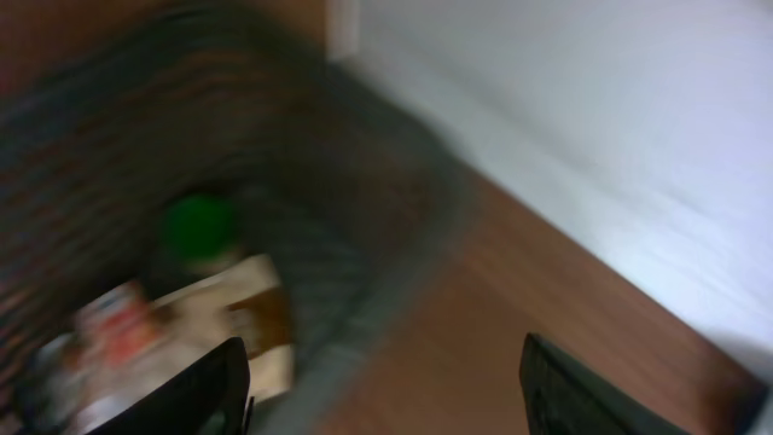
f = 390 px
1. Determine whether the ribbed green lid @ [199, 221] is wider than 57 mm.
Yes
